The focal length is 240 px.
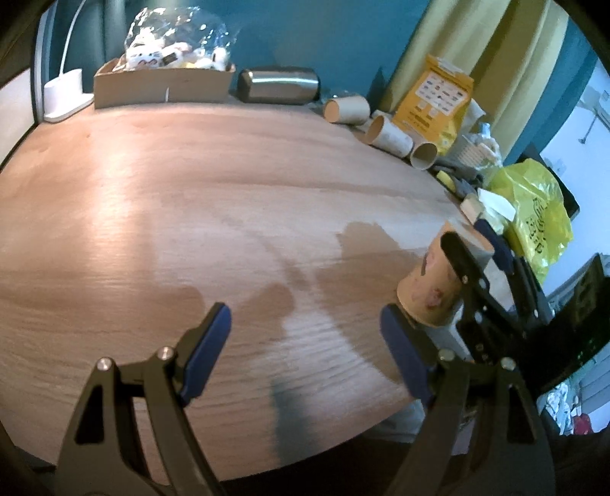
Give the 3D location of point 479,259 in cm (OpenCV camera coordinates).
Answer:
(13.5, 0.9, 14.4)

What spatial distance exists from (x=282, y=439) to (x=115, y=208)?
0.222 meters

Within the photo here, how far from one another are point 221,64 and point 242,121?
0.150 m

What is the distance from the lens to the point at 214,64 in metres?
0.301

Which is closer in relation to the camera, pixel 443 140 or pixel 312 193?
pixel 312 193

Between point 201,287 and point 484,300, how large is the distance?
0.637 ft

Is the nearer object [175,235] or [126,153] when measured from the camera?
[175,235]

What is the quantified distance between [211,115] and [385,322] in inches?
14.14

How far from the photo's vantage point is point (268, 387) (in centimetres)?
12.8

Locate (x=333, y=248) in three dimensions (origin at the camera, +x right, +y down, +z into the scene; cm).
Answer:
(2.8, 0.1, 22.0)

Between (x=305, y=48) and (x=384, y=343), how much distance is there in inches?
22.33

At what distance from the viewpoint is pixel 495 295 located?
0.286m

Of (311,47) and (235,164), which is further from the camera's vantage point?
(311,47)

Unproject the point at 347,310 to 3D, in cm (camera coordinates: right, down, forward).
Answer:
(3.6, 5.1, 18.4)

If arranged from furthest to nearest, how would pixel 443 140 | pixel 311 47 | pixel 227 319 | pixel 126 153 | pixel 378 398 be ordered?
pixel 443 140 > pixel 311 47 > pixel 126 153 > pixel 378 398 > pixel 227 319

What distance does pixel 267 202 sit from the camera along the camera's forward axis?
226 mm

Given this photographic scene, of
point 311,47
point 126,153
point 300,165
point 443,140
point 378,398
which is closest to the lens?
point 378,398

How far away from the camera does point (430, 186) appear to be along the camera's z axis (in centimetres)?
42.1

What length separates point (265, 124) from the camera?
33.2cm

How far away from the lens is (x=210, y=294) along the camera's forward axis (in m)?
0.151

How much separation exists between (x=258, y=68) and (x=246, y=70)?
27mm

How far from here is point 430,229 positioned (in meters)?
0.316

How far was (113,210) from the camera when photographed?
0.153 meters
